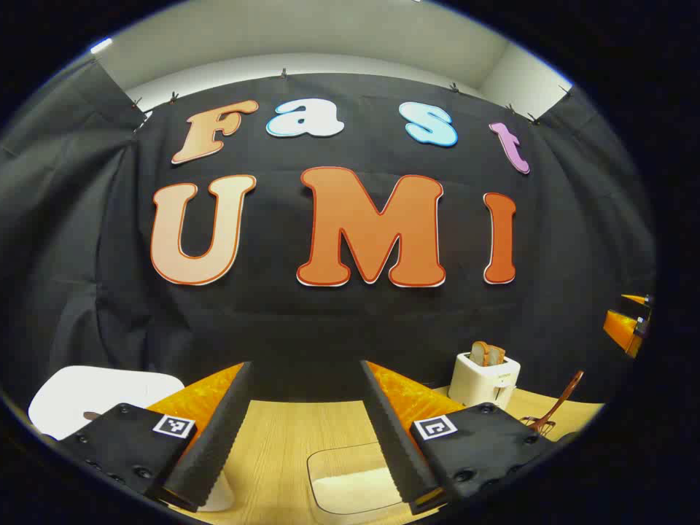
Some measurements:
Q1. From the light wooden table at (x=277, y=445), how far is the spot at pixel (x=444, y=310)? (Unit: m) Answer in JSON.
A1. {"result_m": 0.555}

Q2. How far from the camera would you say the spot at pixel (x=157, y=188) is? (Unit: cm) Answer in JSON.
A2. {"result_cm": 52.5}

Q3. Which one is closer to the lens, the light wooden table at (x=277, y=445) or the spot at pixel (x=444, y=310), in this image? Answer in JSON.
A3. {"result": "light wooden table at (x=277, y=445)"}

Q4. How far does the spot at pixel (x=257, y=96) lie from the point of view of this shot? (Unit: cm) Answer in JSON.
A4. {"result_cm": 62.0}

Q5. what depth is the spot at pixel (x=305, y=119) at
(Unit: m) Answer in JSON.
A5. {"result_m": 0.591}

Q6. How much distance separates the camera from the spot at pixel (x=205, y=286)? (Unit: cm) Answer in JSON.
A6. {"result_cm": 49.2}

